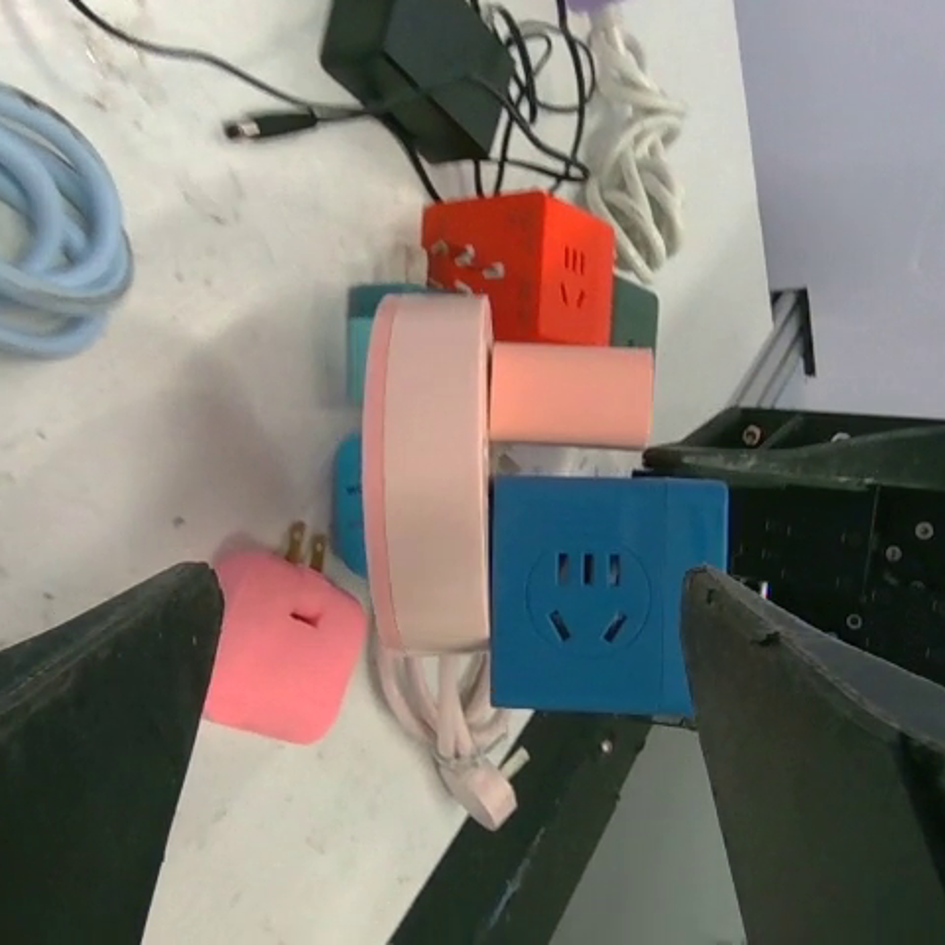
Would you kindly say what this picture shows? It shows a robot gripper's view of assorted plug adapters, socket cubes and coiled cables on a white surface.
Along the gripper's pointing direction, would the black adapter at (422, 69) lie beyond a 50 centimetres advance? No.
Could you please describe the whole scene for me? Several colourful plugs, socket adapters and cables are gathered on a scuffed white surface, seen between two dark gripper fingers. A pale pink rounded object is in the middle, with red and blue socket cubes near it. A coiled light blue cable or hose lies off to the left, and there is a black power adapter at the top.
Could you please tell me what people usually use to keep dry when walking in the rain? An umbrella or a raincoat
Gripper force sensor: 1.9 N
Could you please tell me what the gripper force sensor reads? The gripper force sensor reads 1.9 N.
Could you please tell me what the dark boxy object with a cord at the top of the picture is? A black power adapter
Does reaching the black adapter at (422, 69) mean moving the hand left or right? Left.
